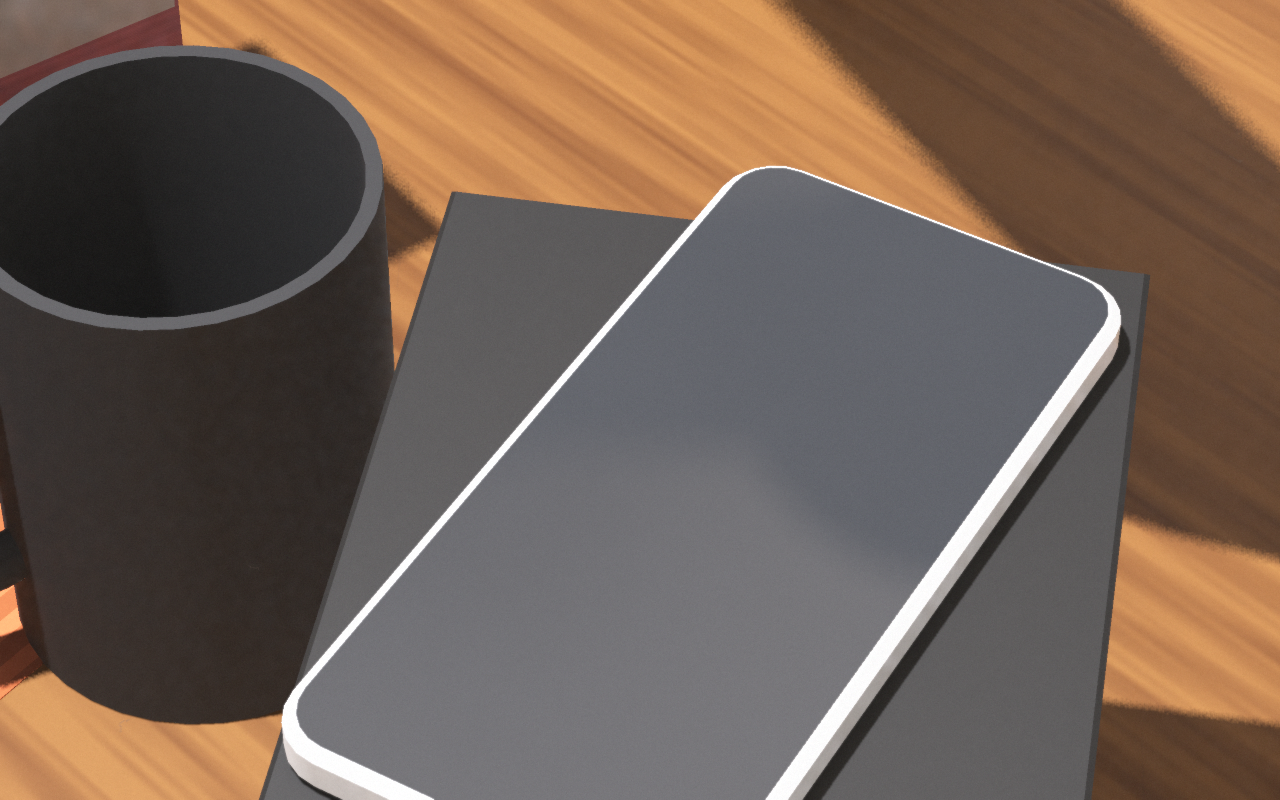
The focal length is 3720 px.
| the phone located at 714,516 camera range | 0.548 m |
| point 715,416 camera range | 0.562 m |
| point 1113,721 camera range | 0.686 m |
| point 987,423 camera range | 0.562 m |
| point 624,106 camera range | 0.811 m |
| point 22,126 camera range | 0.658 m |
